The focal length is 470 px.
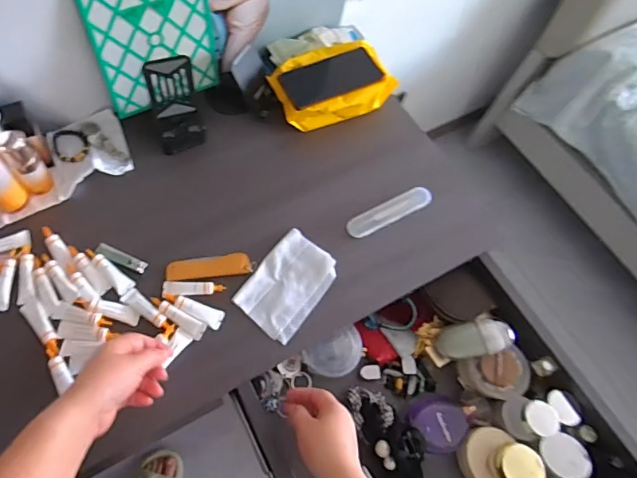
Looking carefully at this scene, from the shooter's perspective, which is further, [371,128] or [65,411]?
[371,128]

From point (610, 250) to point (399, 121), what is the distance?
3.525 ft

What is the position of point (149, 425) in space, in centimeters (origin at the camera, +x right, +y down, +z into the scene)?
(-21.7, 23.4, 60.1)

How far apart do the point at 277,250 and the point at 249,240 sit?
0.044 m

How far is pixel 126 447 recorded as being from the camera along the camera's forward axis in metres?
0.596

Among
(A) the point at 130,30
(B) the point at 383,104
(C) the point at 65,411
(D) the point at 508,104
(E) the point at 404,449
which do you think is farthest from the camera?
(D) the point at 508,104

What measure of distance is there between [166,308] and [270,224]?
0.189 meters

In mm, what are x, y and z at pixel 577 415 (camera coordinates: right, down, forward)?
(337, 229, 714)

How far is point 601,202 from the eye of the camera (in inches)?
57.62

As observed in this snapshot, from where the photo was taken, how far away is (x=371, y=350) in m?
0.737

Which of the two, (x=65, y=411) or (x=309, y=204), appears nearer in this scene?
(x=65, y=411)

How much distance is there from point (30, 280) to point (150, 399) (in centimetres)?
23.8

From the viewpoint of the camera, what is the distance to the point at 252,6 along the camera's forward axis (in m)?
0.684

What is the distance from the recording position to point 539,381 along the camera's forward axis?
732 mm

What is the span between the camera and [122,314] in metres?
0.600

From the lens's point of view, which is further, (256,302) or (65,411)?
(256,302)

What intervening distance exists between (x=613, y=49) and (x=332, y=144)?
3.010 ft

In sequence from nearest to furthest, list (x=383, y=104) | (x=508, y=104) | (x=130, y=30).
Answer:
(x=130, y=30) < (x=383, y=104) < (x=508, y=104)

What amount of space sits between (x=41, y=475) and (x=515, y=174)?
5.404 feet

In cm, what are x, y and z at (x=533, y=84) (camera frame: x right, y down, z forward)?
(61.8, -45.8, 141.6)

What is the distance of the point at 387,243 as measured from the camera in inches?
27.37

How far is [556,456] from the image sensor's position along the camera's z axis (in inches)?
35.20

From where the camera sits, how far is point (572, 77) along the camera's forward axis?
1.295m
